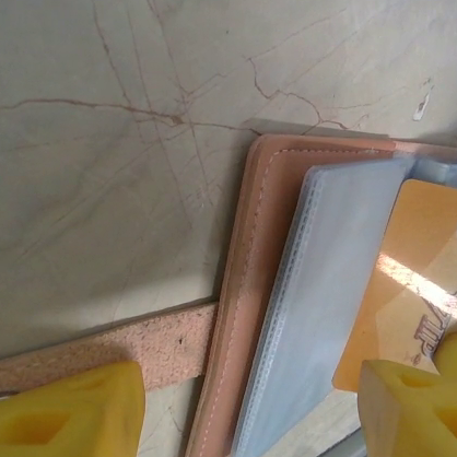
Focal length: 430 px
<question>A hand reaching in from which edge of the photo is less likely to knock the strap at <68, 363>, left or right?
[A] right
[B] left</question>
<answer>A</answer>
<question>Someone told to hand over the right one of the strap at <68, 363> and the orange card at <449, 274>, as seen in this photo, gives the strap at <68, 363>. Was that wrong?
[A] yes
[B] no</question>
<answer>A</answer>
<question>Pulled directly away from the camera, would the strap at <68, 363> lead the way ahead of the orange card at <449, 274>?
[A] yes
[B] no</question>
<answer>B</answer>
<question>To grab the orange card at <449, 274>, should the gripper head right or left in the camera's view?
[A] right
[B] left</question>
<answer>A</answer>
